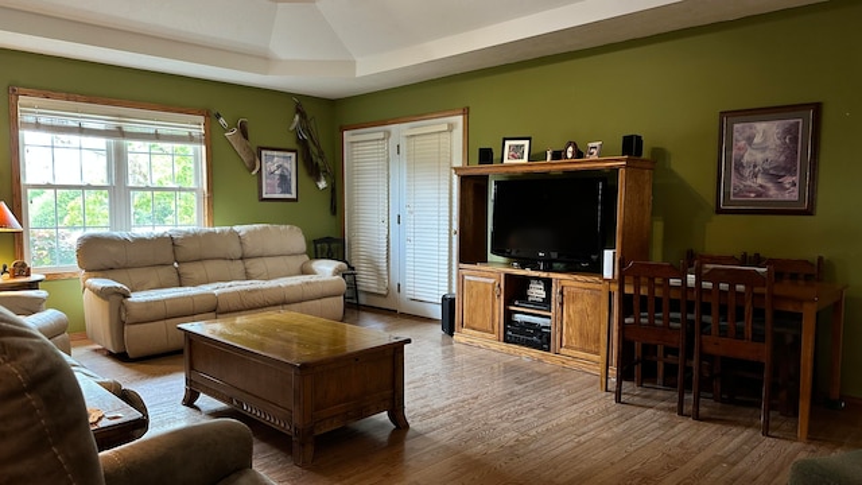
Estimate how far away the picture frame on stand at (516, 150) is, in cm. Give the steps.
Edge pixels: (502, 150), (530, 150)
Physical size ≈ 24.8 cm
Size in the image = 530 − 502 = 28 px
Focal length ≈ 580 px
Distance from the camera = focal length × physical size ÷ size in the image = 580 × 24.8 ÷ 28 = 513.7 cm
